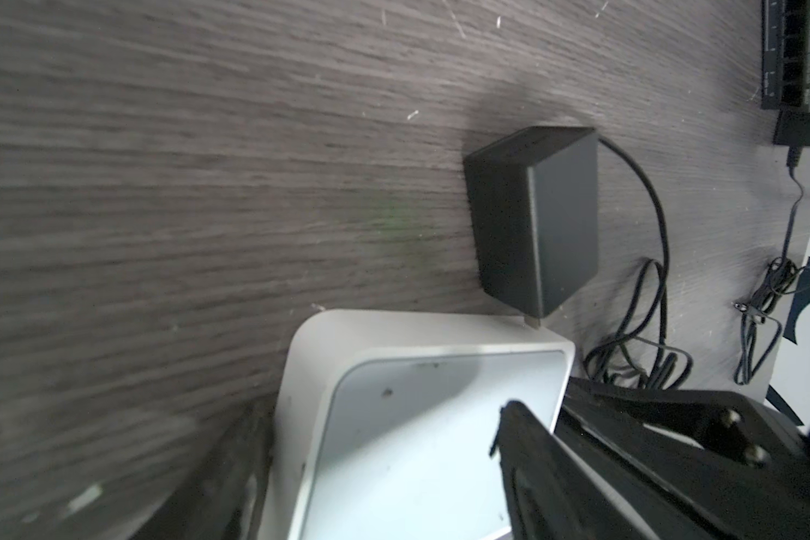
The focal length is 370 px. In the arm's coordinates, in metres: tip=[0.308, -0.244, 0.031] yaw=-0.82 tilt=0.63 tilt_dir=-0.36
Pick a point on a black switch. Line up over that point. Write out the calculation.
Black switch: at (790, 5)
Going straight down, the gripper lands at: (379, 427)
Gap right in the image ≈ 0.295 m
Gap up in the image ≈ 0.140 m
Image right, in the arm's axes = (cos(yaw), sin(yaw)) = (cos(-0.82), sin(-0.82)) = (0.682, -0.731)
Image up, in the arm's axes = (-sin(yaw), cos(yaw)) = (0.731, 0.682)
Move = gap right × image right + gap up × image up = 0.295 × (0.682, -0.731) + 0.140 × (0.731, 0.682) = (0.304, -0.120) m
Target = tip + move = (0.308, -0.244) + (0.304, -0.120) = (0.612, -0.364) m
Distance to move = √(0.304² + (-0.120)²) = 0.327 m
Lined up before moving (within 0.02 m)? 0.327 ≥ 0.02, so no
